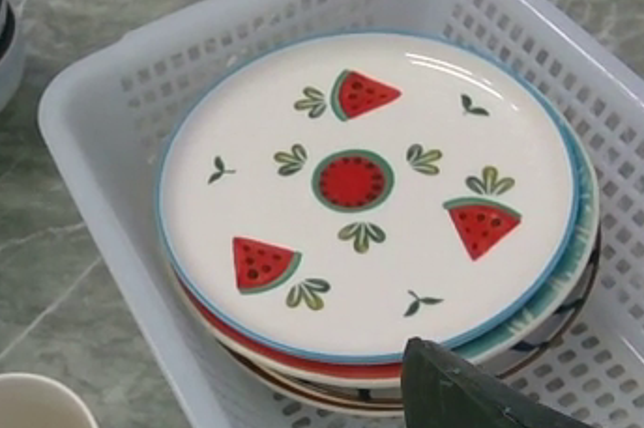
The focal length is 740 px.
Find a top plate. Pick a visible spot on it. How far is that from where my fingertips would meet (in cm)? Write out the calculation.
Where the fingertips would meet: pixel (187, 356), depth ≈ 14.9 cm
Top plate: pixel (369, 189), depth ≈ 37.5 cm
Ahead = object depth − fingertip depth = 37.5 − 14.9 = 22.6 cm
Right of the fingertips ≈ 8.5 cm
Down from the fingertips ≈ -5.7 cm
Straight-line distance = √(ahead² + right² + down²) = √(22.6² + 8.5² + (-5.7)²) = 24.8 cm
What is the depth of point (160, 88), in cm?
41.2
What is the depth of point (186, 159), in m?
0.400
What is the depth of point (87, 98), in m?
0.389
